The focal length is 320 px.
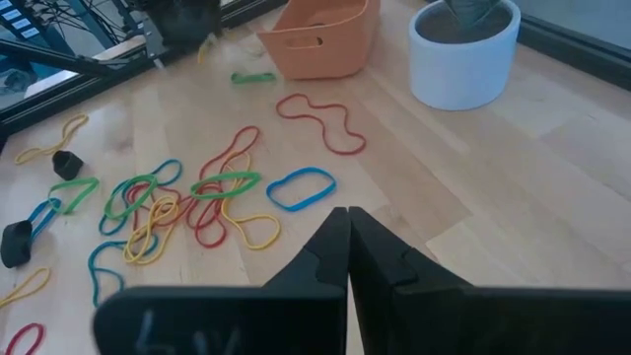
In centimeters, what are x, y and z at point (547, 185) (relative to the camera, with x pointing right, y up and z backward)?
(18.8, -0.8, -25.5)

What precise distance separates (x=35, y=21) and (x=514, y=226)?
2.17 metres

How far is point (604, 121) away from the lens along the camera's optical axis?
0.28 meters

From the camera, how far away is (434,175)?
0.949ft

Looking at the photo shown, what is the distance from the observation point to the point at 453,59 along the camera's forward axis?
292 mm

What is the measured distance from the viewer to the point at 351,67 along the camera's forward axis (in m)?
0.40

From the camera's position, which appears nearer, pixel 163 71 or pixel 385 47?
pixel 385 47

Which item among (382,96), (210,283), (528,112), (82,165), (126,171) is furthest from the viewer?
(82,165)

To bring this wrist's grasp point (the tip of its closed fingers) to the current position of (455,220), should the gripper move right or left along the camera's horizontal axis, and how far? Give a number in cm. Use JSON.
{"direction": "right", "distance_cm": 10.3}

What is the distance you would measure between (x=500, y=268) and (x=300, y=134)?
23.6 cm

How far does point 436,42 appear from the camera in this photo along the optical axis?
0.31 metres

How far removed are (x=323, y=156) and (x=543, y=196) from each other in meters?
0.20

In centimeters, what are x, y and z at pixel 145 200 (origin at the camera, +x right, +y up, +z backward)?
(-19.3, -2.9, -36.5)

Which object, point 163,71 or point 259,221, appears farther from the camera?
point 163,71

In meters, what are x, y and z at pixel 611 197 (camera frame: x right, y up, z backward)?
(0.223, -0.017, -0.237)

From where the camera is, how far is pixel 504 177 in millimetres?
270

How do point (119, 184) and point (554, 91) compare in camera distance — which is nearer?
point (554, 91)

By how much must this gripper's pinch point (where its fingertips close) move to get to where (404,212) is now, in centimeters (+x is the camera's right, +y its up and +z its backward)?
(6.7, -1.3, -16.4)

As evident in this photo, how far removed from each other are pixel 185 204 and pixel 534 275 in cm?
31.9

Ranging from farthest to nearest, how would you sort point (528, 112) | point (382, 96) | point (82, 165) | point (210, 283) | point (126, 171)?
1. point (82, 165)
2. point (126, 171)
3. point (382, 96)
4. point (528, 112)
5. point (210, 283)

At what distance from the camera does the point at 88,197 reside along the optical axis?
0.40m

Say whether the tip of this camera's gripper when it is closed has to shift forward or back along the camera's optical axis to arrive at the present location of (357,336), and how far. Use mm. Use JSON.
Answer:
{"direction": "forward", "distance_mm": 114}

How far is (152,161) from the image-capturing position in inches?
16.10

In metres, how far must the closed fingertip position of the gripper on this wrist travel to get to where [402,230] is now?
0.17

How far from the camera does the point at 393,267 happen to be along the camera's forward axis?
0.221ft

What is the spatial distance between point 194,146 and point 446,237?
310mm
